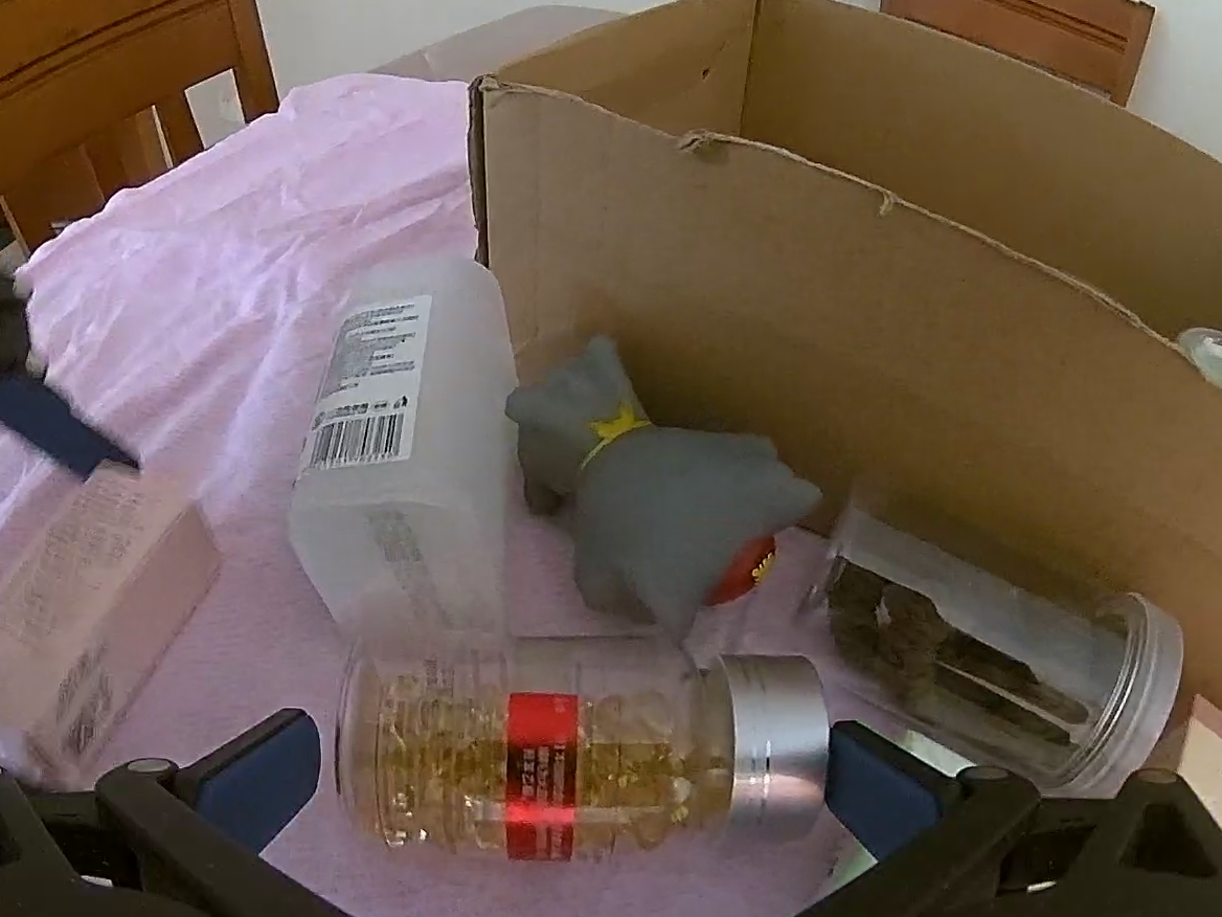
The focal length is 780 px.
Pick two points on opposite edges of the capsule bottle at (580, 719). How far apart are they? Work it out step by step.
Physical size ≈ 4.2 cm
Edge pixels: (579, 638), (584, 859)
Size in the image = √((584 - 579)² + (859 - 638)²) = 221 px
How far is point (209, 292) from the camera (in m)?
0.283
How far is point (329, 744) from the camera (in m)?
0.173
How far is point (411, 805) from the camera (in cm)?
13.4
